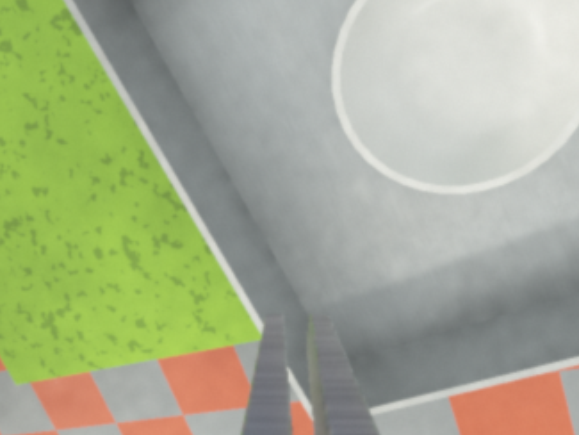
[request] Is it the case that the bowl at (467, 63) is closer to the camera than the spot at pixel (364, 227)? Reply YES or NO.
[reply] YES
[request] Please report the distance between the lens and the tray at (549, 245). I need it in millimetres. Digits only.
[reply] 252
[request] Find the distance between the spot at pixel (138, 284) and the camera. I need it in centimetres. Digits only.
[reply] 31.2
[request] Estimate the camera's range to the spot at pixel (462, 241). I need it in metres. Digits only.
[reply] 0.259
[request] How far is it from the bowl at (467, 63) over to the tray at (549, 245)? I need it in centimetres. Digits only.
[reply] 8.3
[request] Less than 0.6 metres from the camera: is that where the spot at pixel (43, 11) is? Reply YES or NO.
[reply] YES
